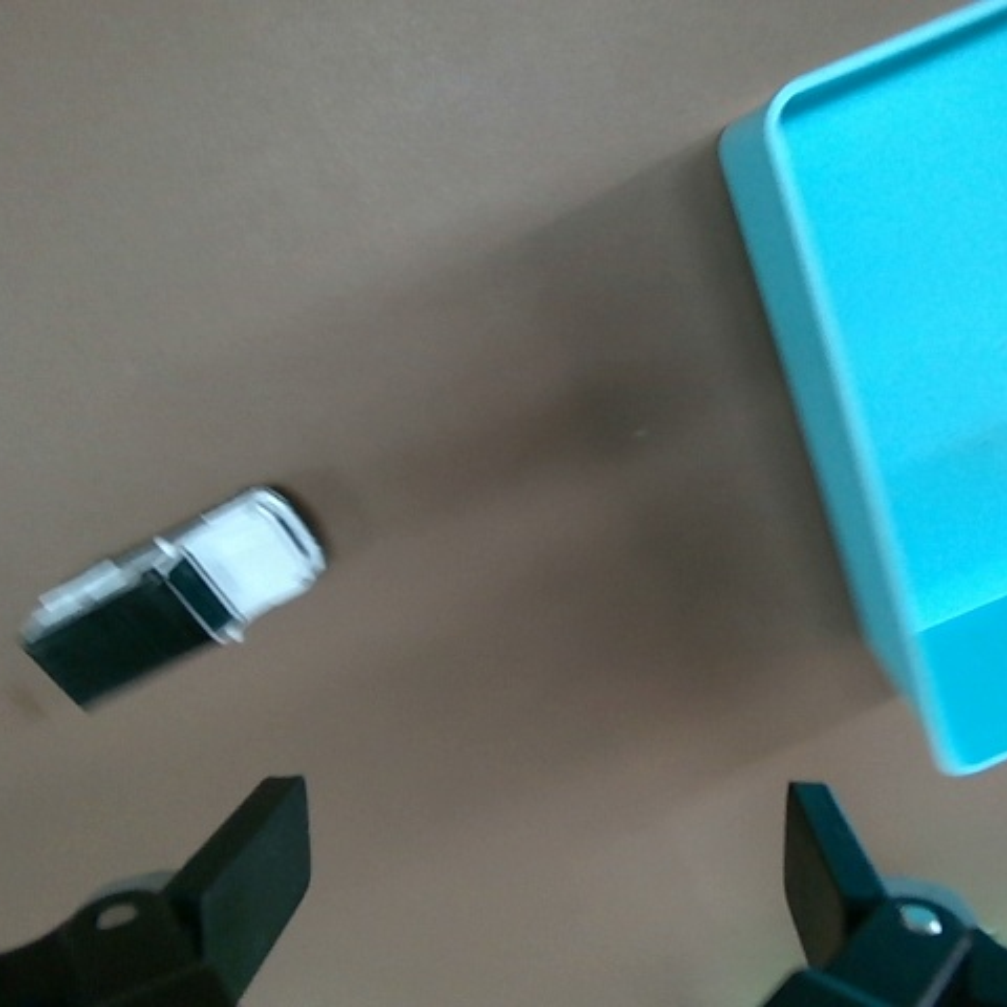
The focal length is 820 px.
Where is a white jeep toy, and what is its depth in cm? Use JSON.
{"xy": [177, 596], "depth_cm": 36.1}
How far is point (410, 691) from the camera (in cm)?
44.5
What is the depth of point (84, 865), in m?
0.456
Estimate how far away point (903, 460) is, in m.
0.438
